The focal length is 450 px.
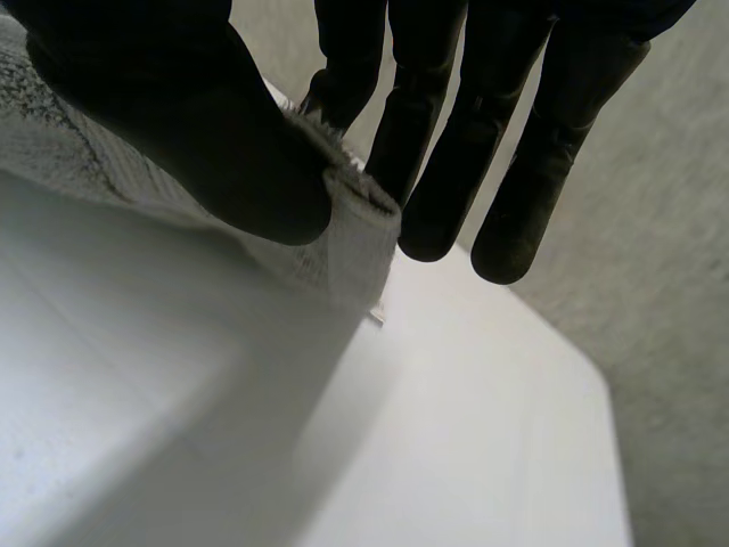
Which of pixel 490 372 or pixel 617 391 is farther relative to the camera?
pixel 617 391

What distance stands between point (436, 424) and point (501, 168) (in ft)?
1.36

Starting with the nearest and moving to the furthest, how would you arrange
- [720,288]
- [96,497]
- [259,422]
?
[96,497] < [259,422] < [720,288]

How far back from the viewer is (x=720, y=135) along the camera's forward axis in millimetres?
533

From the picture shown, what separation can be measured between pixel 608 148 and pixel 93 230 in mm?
592

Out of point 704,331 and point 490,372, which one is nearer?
point 490,372

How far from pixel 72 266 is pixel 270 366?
0.14m

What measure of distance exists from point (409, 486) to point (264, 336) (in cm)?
14.1

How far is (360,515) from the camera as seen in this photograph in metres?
0.26

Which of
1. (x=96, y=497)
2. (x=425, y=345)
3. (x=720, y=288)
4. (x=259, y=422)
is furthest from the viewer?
(x=720, y=288)

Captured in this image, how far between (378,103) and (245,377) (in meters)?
0.52

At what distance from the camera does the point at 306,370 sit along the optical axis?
31.9 cm

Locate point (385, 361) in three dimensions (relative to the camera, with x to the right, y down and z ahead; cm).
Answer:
(2.1, 7.7, 37.8)

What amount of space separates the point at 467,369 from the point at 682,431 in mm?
446

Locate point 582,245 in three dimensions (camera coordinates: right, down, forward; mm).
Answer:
(314, -34, 631)

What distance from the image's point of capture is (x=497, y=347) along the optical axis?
0.52 m

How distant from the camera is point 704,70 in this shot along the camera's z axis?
520 millimetres

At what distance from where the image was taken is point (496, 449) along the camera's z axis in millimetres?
377

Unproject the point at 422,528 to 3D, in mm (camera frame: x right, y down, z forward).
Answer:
(39, 163, 281)

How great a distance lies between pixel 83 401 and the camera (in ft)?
0.72

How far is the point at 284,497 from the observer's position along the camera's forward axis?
245 millimetres

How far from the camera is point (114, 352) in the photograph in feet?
0.81
